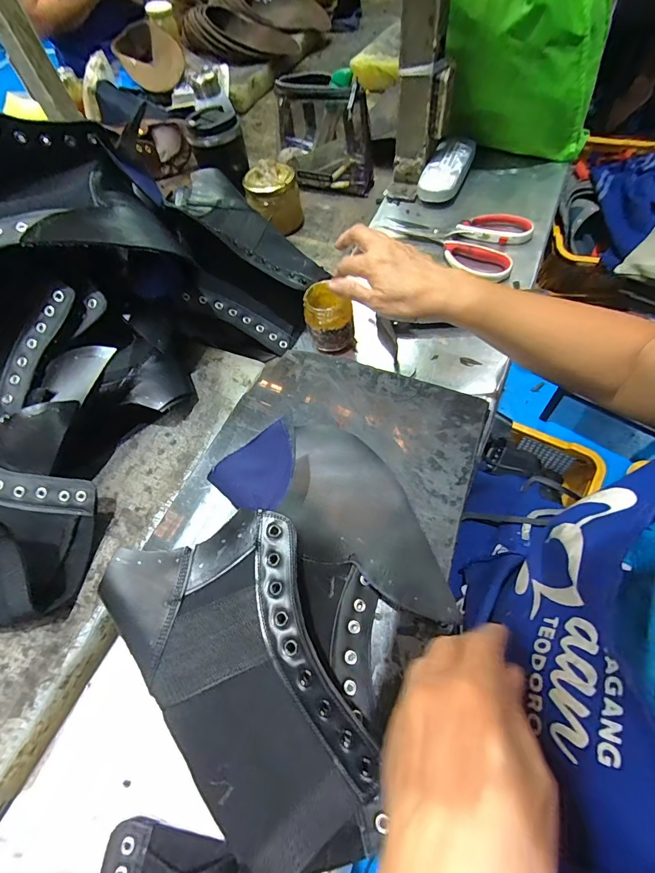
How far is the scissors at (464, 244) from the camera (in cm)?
57.7
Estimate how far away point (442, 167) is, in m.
0.625
